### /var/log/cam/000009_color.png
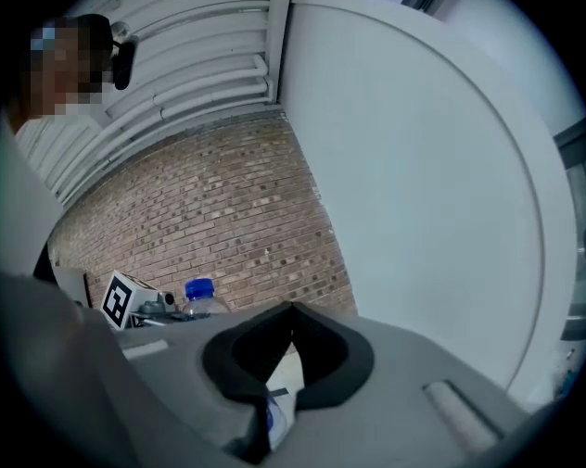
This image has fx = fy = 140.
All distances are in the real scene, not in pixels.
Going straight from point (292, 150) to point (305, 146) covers 13 cm.
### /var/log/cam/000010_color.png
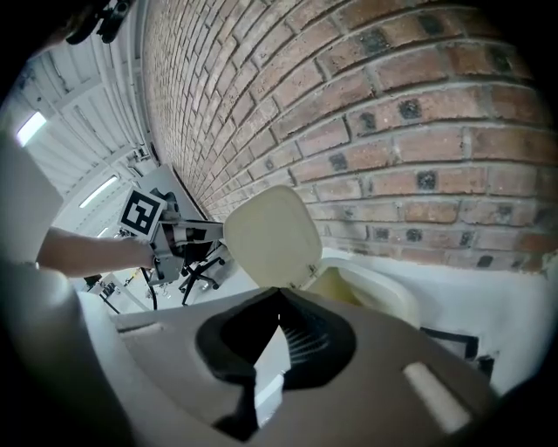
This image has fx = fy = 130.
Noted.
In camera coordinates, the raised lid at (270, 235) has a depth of 27 cm.
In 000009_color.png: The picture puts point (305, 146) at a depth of 109 cm.
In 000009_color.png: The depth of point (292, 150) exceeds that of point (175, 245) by 30 cm.
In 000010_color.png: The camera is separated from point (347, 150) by 22 cm.
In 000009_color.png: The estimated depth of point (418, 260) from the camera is 47 cm.
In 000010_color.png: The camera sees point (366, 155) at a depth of 20 cm.
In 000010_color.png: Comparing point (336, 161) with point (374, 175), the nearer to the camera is point (374, 175).
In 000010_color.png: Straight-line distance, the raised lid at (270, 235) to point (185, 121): 85 cm.
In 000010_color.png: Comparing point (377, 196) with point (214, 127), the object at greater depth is point (214, 127).
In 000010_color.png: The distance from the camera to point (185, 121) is 54 cm.
